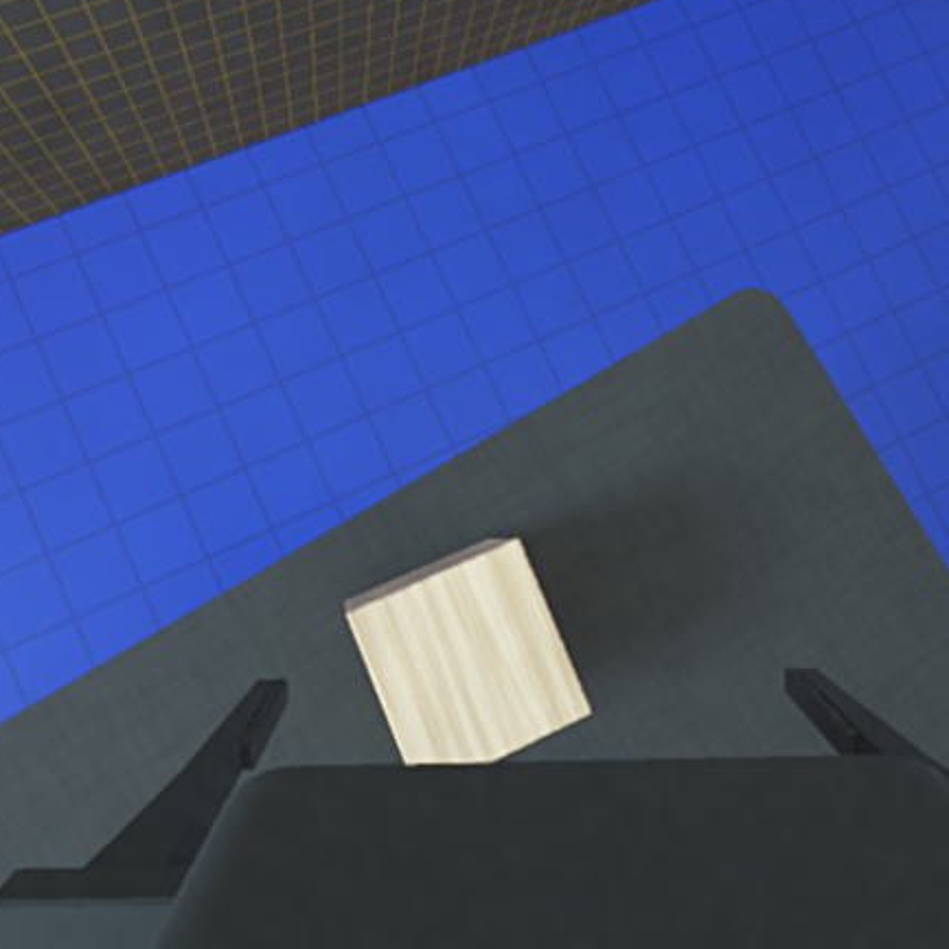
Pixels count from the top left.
1. Could you tell me how far to the left or right the block seen at (467, 656) is from the fingers? [millimetres]
Left 13 millimeters.
2. What's the left-right and up-down distance between where the gripper is pointing and the spot at pixel (812, 524)?
1: left 101 millimeters / up 2 millimeters 2: right 101 millimeters / up 2 millimeters
2
3. Along the approach direction, how far must the gripper still advance to reach the block seen at (467, 656)?
1: 102 millimeters 2: 51 millimeters
2
